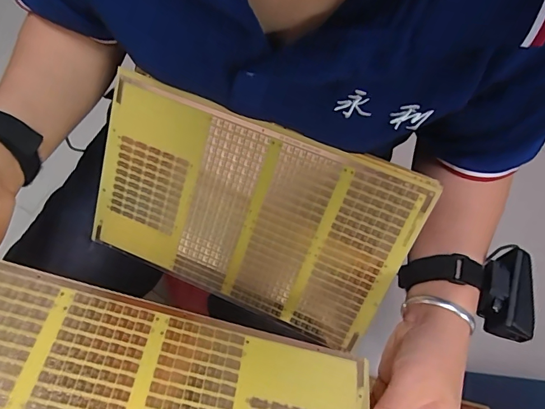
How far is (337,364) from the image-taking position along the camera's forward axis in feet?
1.004

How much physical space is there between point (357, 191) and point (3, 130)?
11.40 inches

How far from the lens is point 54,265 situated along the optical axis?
1.294 ft

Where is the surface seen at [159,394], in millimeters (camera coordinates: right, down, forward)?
(-71, 119, 259)

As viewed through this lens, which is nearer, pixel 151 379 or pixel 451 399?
pixel 151 379

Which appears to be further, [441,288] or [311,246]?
[311,246]

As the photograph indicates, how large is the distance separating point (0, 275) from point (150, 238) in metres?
0.161

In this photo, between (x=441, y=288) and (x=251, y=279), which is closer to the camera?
(x=441, y=288)

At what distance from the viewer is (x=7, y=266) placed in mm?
270

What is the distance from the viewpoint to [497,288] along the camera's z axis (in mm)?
342

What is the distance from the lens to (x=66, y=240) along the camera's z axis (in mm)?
414

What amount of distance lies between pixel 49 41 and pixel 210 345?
30.0 centimetres

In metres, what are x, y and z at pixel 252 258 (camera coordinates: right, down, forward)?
(-0.019, 0.051, 0.399)

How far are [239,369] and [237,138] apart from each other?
18.6 centimetres

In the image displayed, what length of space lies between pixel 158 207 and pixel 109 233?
69 millimetres

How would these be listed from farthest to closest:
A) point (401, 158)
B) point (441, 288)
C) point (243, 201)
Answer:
point (401, 158) > point (243, 201) > point (441, 288)

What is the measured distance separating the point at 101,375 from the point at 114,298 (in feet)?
0.165

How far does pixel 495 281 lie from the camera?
0.347m

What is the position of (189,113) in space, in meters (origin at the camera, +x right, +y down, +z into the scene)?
(-0.072, -0.079, 0.361)

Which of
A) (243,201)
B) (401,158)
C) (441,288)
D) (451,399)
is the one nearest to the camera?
(451,399)

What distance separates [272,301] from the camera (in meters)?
0.411

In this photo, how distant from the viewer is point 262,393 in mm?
279

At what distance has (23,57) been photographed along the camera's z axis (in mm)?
358
